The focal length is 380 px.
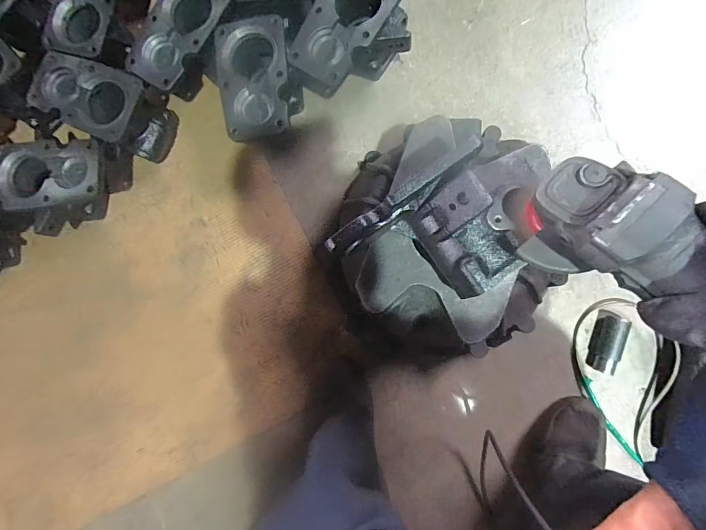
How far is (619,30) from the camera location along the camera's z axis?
0.635 meters

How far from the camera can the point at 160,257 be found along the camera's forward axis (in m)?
0.697

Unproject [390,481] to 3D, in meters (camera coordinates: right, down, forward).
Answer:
(0.060, 0.353, 0.619)

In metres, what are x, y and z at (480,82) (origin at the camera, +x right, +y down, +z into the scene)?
(0.221, -0.317, 0.658)

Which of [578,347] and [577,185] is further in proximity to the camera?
[578,347]

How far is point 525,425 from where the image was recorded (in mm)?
606

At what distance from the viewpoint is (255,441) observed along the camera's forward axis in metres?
0.658

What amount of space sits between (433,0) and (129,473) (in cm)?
100.1

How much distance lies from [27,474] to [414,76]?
98.3 cm

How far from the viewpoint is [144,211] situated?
702 mm

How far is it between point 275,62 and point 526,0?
17.90 inches

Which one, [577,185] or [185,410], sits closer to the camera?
[577,185]

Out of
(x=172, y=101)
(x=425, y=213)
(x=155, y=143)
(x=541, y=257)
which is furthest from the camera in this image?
(x=172, y=101)

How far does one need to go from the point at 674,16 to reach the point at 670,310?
67.4cm

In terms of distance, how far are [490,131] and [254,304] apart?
1.563ft

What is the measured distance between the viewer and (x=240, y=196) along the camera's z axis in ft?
2.282

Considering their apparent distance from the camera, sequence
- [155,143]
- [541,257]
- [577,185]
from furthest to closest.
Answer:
[155,143] > [541,257] > [577,185]

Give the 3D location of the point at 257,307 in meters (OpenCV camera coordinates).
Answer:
(-0.169, 0.075, 0.672)

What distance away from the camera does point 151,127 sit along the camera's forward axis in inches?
25.42

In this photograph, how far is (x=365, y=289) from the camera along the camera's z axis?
0.475 metres

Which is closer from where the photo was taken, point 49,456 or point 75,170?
point 75,170

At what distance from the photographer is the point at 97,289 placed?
718 mm

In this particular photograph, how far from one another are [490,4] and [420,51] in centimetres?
14.4
